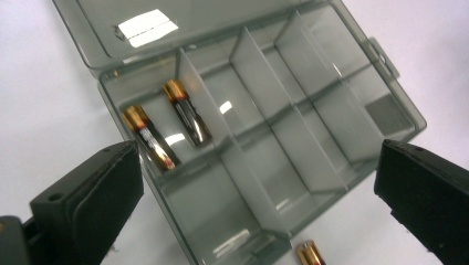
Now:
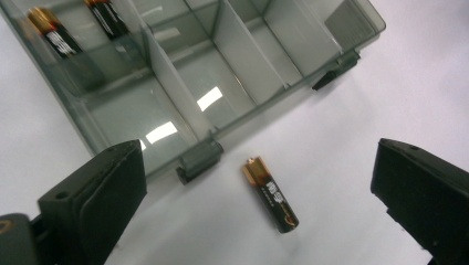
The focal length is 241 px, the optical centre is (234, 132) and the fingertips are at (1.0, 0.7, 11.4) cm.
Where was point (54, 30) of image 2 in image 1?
[145, 126]
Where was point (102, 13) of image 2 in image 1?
[183, 108]
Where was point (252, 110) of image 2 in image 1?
[315, 211]
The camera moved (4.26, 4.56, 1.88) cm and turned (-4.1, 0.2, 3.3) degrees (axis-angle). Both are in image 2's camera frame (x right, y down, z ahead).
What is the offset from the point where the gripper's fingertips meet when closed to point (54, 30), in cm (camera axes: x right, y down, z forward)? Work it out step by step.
Same point in image 1: (145, 126)
Lens distortion: small
With the camera's turn undone = (145, 126) rotated by (4.1, -0.2, -3.3) degrees = (143, 114)
Parallax in x = 143 − 54 = 89 px
Pixels from centre = 143 − 234 = -91 px
Depth = (focal length × move right − pixels from centre × move ahead) / parallax = (241 × 4.26 − (-91) × 1.88) / 89 = (1026.66 − (-171.08)) / 89 = 1197.74 / 89 = 13.5 cm
Right of the camera = (x − centre x) × depth / focal length = (54 − 234) × 13.5 / 241 = -10.1 cm
Down from the camera = (y − centre y) × depth / focal length = (30 − 132) × 13.5 / 241 = -5.7 cm
Offset = (right, down, depth) − fingertips = (-10.1, -5.7, 13.5) − (1.0, 0.7, 11.4) = (-11.1, -6.4, 2.1) cm
Would the fingertips close on that exact spot? no
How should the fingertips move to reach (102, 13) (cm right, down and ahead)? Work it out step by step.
Same point in image 1: (183, 108)
Lens distortion: small
With the camera's turn undone = (183, 108) rotated by (4.1, -0.2, -3.3) degrees = (180, 93)
Parallax in y = 93 − 13 = 80 px
Pixels from centre = 93 − 132 = -39 px
Depth = (focal length × move down − pixels from centre × move ahead) / parallax = (241 × 4.56 − (-39) × 1.88) / 80 = (1098.96 − (-73.32)) / 80 = 1172.28 / 80 = 14.7 cm
Right of the camera = (x − centre x) × depth / focal length = (102 − 234) × 14.7 / 241 = -8.1 cm
Down from the camera = (y − centre y) × depth / focal length = (13 − 132) × 14.7 / 241 = -7.3 cm
Offset = (right, down, depth) − fingertips = (-8.1, -7.3, 14.7) − (1.0, 0.7, 11.4) = (-9.1, -8.0, 3.3) cm
Would the fingertips close on that exact spot? no
